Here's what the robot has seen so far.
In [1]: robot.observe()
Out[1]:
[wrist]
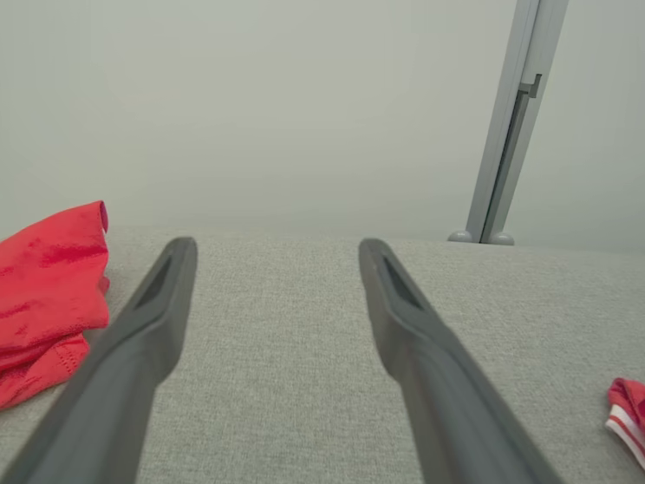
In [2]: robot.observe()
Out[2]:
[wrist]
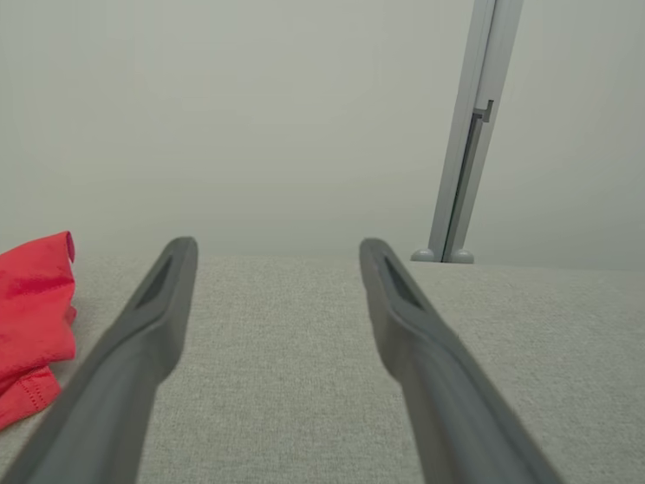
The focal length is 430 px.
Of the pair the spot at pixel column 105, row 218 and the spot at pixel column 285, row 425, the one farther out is the spot at pixel column 105, row 218.
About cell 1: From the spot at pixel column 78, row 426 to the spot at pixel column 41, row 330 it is 233 millimetres.
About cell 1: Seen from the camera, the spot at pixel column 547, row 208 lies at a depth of 727 millimetres.
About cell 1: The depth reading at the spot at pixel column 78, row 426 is 59 millimetres.
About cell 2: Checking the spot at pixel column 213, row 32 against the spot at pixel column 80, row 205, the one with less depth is the spot at pixel column 213, row 32.
